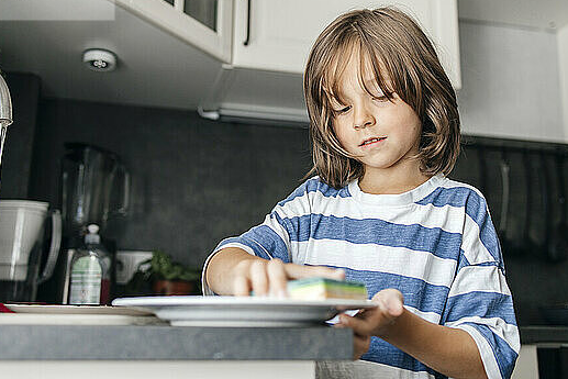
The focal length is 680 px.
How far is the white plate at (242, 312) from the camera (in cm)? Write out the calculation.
Edge pixels: (113, 302), (370, 307)
Real span ≈ 18.6 cm
Span in pixels = √((370 - 113)² + (307 - 302)²) = 257 px
Distance = focal length · real span / span in pixels = 680 · 18.6 / 257 = 49.2 cm
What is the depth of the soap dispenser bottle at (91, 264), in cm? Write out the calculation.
Edge pixels: (94, 223), (88, 305)
Real span ≈ 18.6 cm
Span in pixels = √((94 - 88)² + (305 - 223)²) = 82 px
Distance = focal length · real span / span in pixels = 680 · 18.6 / 82 = 154.2 cm
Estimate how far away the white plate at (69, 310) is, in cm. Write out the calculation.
Edge pixels: (6, 308), (146, 311)
Real span ≈ 14.3 cm
Span in pixels = √((146 - 6)² + (311 - 308)²) = 140 px
Distance = focal length · real span / span in pixels = 680 · 14.3 / 140 = 69.5 cm
